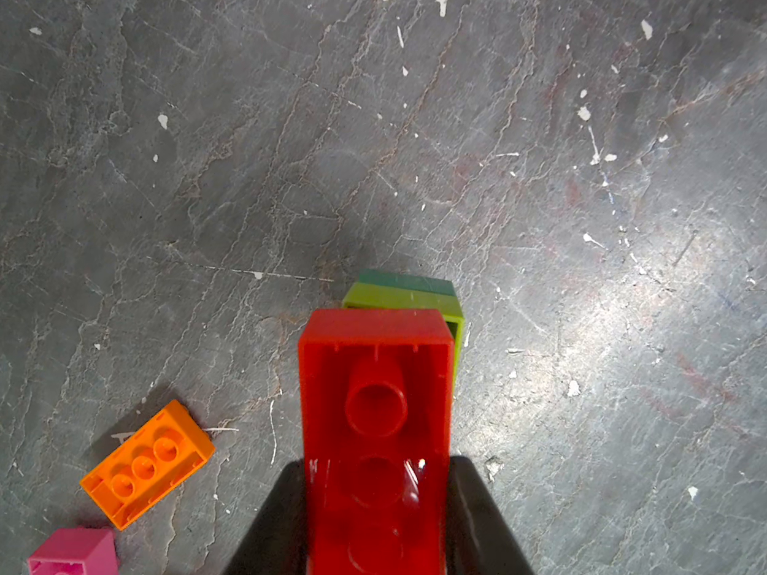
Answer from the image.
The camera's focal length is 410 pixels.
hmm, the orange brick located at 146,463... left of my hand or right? For the orange brick located at 146,463, it's left.
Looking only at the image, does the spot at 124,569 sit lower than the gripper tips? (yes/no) Yes.
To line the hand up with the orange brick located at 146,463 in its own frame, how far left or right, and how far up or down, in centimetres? The gripper should go 11.6 centimetres left and 9.2 centimetres down.
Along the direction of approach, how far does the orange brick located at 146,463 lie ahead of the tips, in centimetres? Approximately 7.8 centimetres.
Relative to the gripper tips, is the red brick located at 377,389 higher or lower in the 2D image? In the 2D image, the red brick located at 377,389 appears higher than the gripper tips.
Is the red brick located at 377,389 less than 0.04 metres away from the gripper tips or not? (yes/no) Yes
